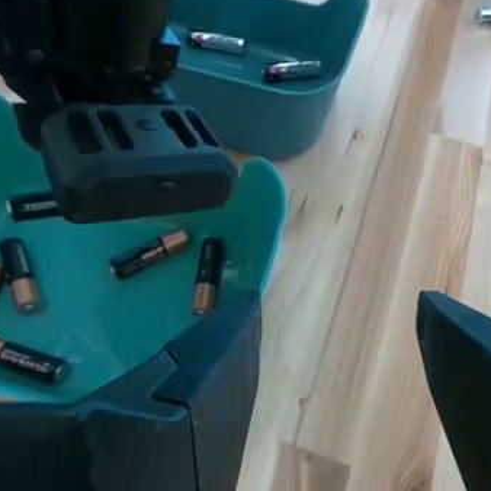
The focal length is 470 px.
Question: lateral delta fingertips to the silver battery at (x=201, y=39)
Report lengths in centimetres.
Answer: 9.7 cm left

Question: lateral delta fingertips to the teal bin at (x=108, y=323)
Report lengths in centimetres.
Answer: 12.4 cm left

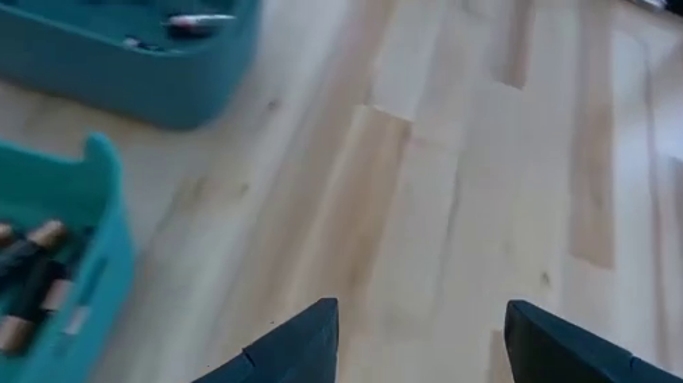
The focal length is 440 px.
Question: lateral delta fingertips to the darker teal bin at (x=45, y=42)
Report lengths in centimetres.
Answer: 18.8 cm left

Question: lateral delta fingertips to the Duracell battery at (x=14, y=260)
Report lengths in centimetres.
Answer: 20.1 cm left

